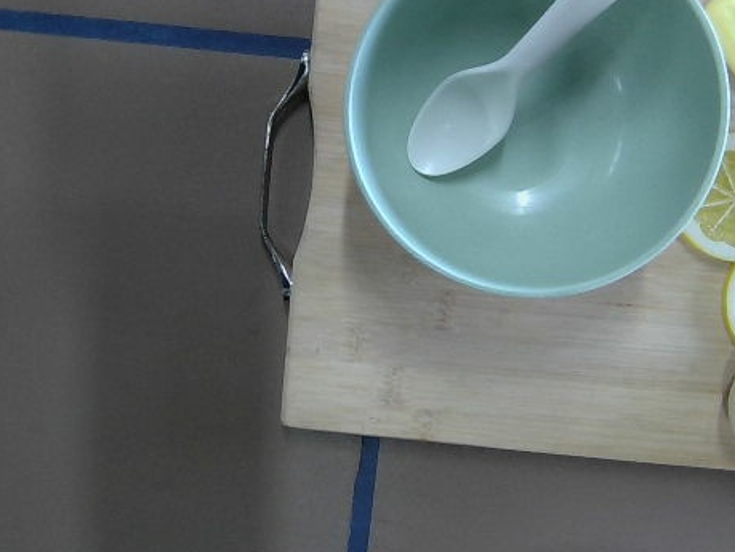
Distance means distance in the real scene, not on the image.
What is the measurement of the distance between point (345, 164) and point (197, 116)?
7.8cm

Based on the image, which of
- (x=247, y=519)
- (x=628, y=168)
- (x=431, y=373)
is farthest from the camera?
(x=247, y=519)

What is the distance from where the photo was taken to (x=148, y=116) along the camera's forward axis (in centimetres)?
35.5

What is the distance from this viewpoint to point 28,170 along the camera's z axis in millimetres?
358

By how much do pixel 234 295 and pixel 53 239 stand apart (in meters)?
0.093

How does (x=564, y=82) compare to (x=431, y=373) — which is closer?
(x=564, y=82)

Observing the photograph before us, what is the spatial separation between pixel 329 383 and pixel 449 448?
0.069 metres

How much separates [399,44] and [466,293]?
0.397 ft

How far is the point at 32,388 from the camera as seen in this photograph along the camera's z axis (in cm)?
37.0

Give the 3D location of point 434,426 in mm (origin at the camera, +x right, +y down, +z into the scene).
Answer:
(32, 71, 353)

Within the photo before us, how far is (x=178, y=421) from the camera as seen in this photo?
370 millimetres

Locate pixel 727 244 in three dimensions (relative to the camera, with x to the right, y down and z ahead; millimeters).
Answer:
(164, -15, 340)

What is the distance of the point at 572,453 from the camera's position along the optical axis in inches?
13.99

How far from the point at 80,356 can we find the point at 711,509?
317 mm

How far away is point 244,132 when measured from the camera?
0.355m

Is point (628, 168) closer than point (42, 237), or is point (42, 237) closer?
point (628, 168)

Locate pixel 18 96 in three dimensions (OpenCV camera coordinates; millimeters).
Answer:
(-170, -88, 355)

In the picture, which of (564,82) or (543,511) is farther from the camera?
(543,511)

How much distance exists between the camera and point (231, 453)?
372mm

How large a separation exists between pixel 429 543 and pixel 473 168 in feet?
0.611

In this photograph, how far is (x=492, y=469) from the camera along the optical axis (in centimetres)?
36.8

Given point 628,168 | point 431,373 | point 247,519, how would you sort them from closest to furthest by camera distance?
point 628,168 → point 431,373 → point 247,519

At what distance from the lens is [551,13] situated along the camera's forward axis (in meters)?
0.268
